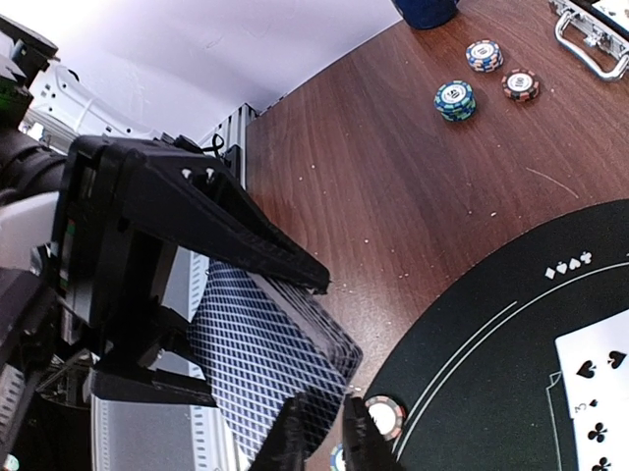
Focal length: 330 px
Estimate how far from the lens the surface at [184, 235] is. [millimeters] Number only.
98

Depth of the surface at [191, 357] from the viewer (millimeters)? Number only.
148

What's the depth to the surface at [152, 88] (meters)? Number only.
0.553

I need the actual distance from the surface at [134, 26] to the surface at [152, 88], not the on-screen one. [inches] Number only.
5.4

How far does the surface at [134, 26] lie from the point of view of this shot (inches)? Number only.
17.3

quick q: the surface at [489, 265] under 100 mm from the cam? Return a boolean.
False

